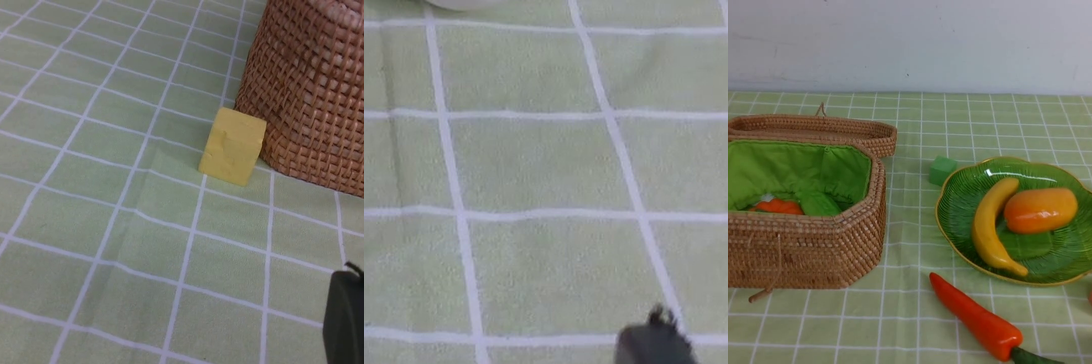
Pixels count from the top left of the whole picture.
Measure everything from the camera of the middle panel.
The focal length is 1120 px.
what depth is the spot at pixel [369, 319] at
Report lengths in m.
0.263 m
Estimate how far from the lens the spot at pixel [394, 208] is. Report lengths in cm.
28.8 cm
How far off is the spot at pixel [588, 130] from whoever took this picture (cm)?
32.1 cm
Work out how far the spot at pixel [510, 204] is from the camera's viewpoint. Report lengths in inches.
11.7 in
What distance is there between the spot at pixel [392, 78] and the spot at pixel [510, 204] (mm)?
56 mm
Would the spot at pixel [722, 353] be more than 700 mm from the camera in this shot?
Nope
